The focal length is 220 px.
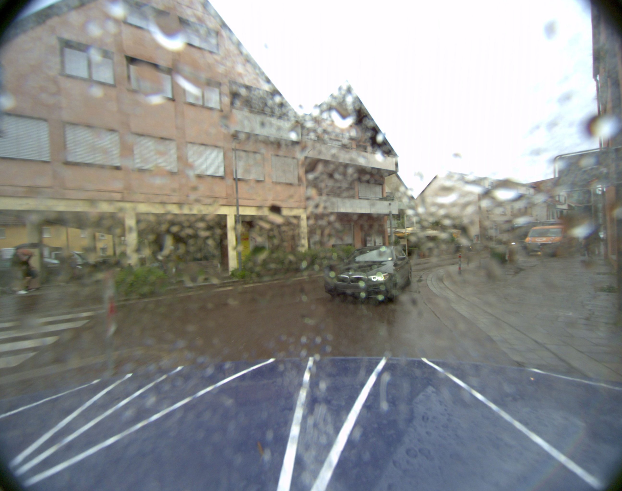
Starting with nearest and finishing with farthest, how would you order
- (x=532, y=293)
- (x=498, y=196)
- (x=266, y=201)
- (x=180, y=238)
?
(x=532, y=293)
(x=266, y=201)
(x=180, y=238)
(x=498, y=196)

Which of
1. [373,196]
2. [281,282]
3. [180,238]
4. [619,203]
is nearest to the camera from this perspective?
[619,203]

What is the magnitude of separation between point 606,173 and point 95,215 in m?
14.3

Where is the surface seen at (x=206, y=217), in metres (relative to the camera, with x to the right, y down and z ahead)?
(-5.26, -1.49, 10.85)

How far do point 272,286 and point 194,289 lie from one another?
3.17 m

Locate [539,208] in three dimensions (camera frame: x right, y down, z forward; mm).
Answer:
(37681, -6580, 36239)

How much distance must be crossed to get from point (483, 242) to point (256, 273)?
28703mm

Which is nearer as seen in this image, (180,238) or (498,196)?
(180,238)

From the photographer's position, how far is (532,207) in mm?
33083

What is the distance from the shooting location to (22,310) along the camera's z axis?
21.9ft

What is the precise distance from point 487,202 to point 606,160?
29.1 meters

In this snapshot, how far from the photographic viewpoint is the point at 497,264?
12.8m

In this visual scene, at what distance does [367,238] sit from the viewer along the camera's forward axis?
716 inches

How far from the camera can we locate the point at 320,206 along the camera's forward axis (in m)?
14.6

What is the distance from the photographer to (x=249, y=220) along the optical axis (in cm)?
1256

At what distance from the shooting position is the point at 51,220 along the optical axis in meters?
9.43

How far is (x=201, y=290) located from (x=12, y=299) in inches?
270

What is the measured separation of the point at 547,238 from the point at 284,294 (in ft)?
66.8

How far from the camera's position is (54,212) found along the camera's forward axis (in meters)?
8.05

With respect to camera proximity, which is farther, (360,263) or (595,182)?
(360,263)

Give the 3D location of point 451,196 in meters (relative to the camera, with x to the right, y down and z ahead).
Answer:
(18.89, -7.02, 29.58)

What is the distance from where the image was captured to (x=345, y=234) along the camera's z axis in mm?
17434

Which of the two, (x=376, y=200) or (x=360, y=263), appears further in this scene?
(x=376, y=200)
